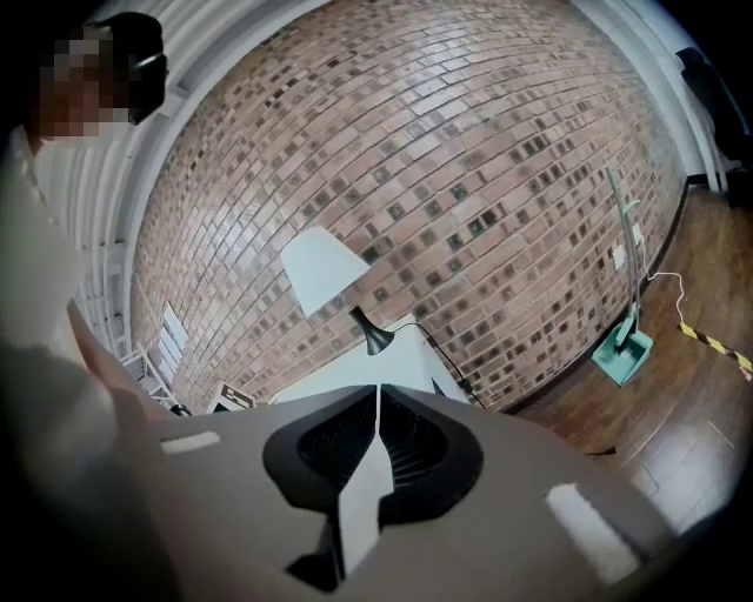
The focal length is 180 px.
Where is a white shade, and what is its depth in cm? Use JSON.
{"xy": [320, 266], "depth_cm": 39.0}
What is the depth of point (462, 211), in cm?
47.7
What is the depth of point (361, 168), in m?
0.478
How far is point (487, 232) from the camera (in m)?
0.482
